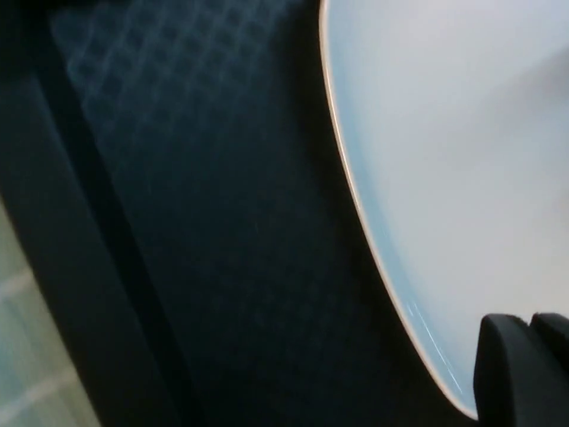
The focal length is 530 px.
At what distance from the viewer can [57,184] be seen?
0.193 m

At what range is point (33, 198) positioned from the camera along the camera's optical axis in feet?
0.624

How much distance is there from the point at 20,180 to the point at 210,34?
0.094 m

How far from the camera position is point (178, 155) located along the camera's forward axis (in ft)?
0.733

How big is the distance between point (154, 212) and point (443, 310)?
0.154 meters

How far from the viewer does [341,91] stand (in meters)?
0.251

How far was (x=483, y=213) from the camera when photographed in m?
0.284

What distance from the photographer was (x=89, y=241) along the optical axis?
0.196m

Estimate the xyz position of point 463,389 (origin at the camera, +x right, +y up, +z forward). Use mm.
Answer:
(94, -92, 275)

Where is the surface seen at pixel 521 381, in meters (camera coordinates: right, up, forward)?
(0.041, -0.029, 0.090)

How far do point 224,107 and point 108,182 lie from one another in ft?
0.186

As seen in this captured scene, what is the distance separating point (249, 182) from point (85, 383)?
0.330 feet

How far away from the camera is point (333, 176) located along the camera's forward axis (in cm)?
25.1

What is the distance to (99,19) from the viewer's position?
0.210m

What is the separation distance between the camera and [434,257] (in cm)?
27.3

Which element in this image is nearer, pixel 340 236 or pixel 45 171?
pixel 45 171

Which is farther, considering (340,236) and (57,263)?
(340,236)

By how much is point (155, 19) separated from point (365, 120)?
10.3cm

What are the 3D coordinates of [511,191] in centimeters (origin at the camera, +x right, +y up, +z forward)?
(12.6, 1.2, 29.1)

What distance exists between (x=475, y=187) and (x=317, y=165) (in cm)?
9.3

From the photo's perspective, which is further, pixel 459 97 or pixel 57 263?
pixel 459 97
